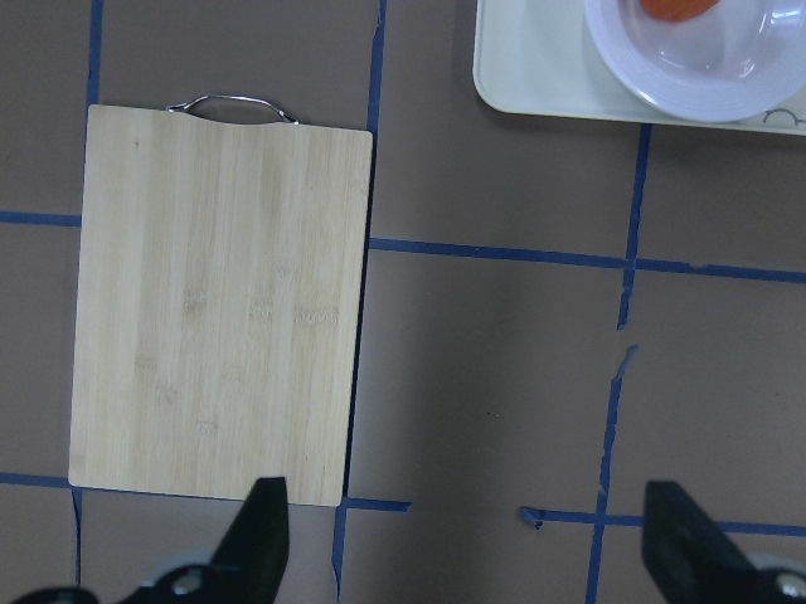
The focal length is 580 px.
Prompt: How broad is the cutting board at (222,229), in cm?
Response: 24.4 cm

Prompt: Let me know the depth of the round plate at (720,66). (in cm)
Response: 51.0 cm

